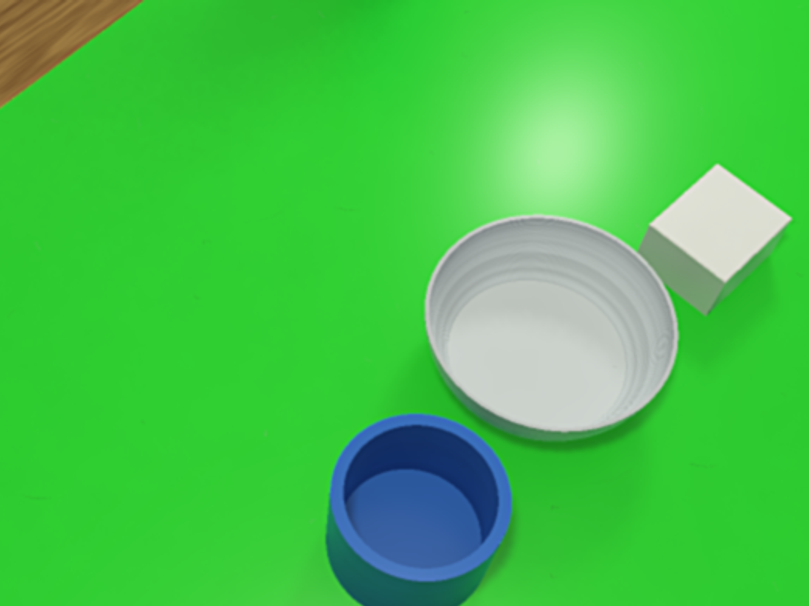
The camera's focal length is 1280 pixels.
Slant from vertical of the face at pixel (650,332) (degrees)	23
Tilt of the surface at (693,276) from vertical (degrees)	0
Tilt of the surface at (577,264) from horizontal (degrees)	64
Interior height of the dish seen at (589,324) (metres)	0.031
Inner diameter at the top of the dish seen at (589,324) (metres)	0.103
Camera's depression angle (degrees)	57
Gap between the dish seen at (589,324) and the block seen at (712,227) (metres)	0.023
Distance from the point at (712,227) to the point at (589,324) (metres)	0.070
